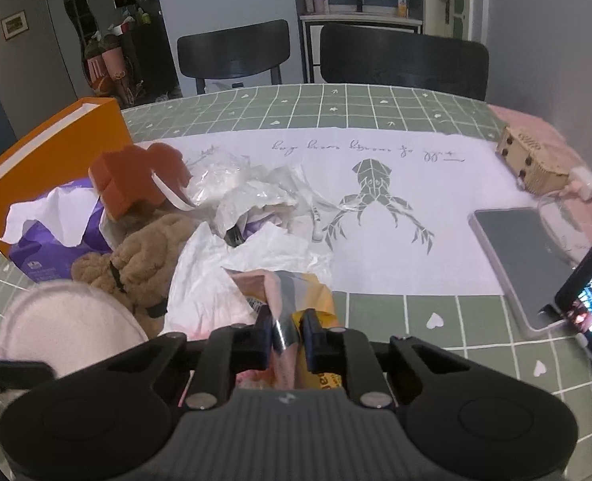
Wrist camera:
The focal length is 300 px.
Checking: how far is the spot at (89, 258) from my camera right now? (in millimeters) About 225 mm
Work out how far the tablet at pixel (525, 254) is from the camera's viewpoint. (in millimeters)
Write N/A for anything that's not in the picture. About 232 mm
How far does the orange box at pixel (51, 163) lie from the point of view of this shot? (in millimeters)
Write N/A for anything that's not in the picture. About 320 mm
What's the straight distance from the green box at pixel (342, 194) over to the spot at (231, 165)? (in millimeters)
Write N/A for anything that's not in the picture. N/A
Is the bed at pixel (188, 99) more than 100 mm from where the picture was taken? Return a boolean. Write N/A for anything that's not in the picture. N/A
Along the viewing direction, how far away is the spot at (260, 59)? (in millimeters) About 886 mm
